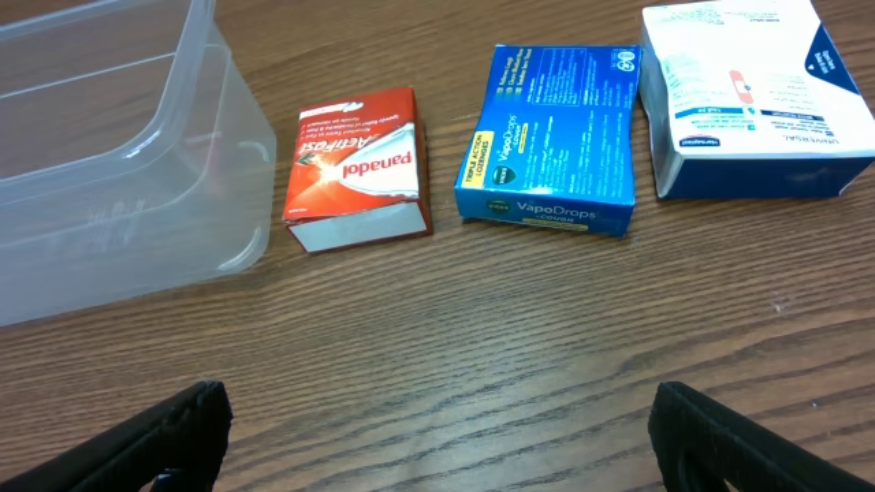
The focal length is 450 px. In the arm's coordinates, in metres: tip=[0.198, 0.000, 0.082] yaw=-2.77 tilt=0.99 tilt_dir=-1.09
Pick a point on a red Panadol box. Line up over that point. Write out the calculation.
Red Panadol box: pixel (354, 172)
Where the gripper would land: (471, 457)
Gap right in the picture ≈ -0.053 m
Gap up in the picture ≈ 0.129 m
Picture right, in the arm's axes = (cos(yaw), sin(yaw)) = (cos(-2.77), sin(-2.77)) = (-0.932, -0.363)
Picture up, in the arm's axes = (-sin(yaw), cos(yaw)) = (0.363, -0.932)
Move = gap right * picture right + gap up * picture up = -0.053 * (-0.932, -0.363) + 0.129 * (0.363, -0.932) = (0.096, -0.101) m
Target = tip + move = (0.198, 0.000) + (0.096, -0.101) = (0.294, -0.101) m
Length of the move = sqrt(0.096^2 + (-0.101)^2) = 0.139 m
Lined up before moving (within 0.02 m)? 0.139 >= 0.02, so no
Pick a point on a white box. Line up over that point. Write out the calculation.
White box: pixel (752, 94)
Where the gripper would land: (471, 457)
Gap right in the picture ≈ 0.135 m
Gap up in the picture ≈ 0.142 m
Picture right, in the arm's axes = (cos(yaw), sin(yaw)) = (cos(-2.77), sin(-2.77)) = (-0.932, -0.363)
Picture up, in the arm's axes = (-sin(yaw), cos(yaw)) = (0.363, -0.932)
Move = gap right * picture right + gap up * picture up = 0.135 * (-0.932, -0.363) + 0.142 * (0.363, -0.932) = (-0.074, -0.181) m
Target = tip + move = (0.198, 0.000) + (-0.074, -0.181) = (0.124, -0.181) m
Length of the move = sqrt((-0.074)^2 + (-0.181)^2) = 0.196 m
Lined up before moving (within 0.02 m)? 0.196 >= 0.02, so no
